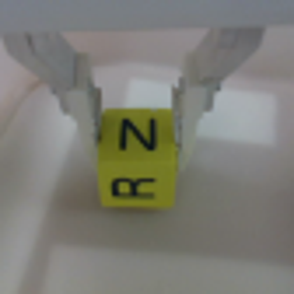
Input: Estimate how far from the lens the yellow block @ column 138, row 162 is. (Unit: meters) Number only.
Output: 0.170
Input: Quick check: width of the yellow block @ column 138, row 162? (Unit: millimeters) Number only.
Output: 36
